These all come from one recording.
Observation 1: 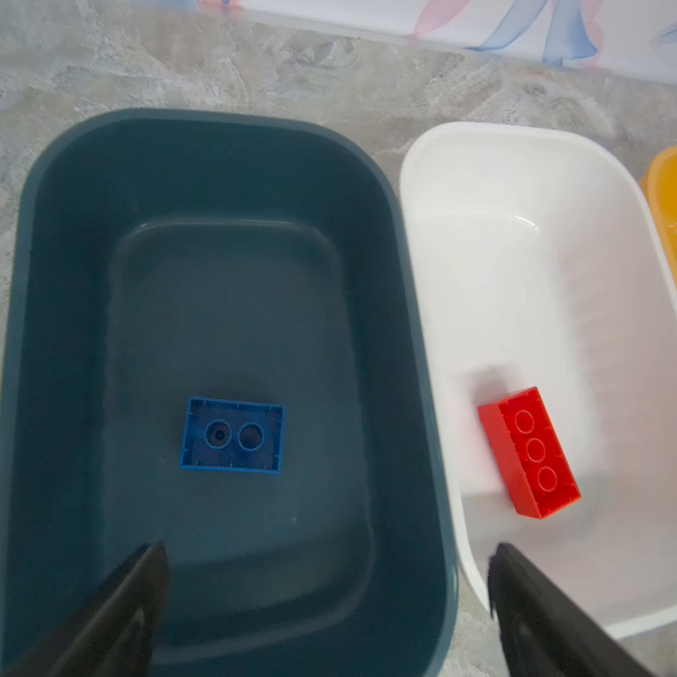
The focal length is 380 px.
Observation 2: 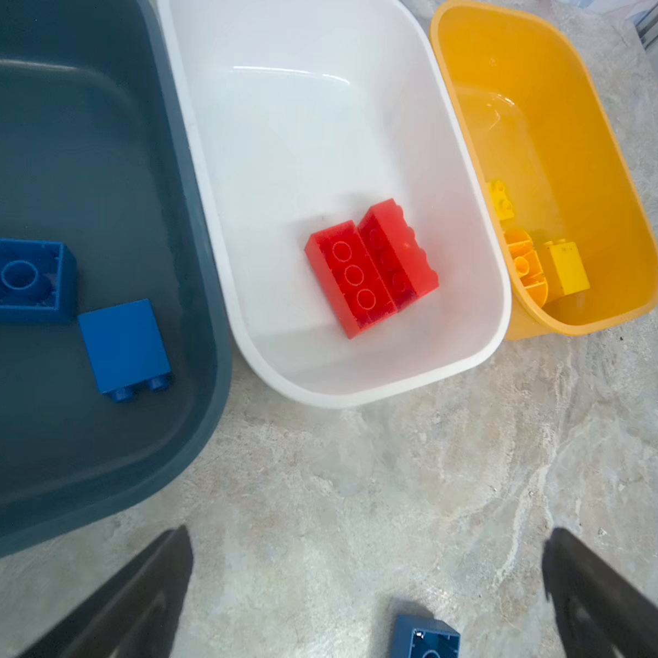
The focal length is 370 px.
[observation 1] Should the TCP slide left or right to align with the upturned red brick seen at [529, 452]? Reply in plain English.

Right, I think.

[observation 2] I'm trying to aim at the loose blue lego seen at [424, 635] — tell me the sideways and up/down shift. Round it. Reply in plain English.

Move the gripper 1 in to the right and 6 in down.

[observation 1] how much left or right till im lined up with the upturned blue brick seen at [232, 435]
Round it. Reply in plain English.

2 in to the left, roughly.

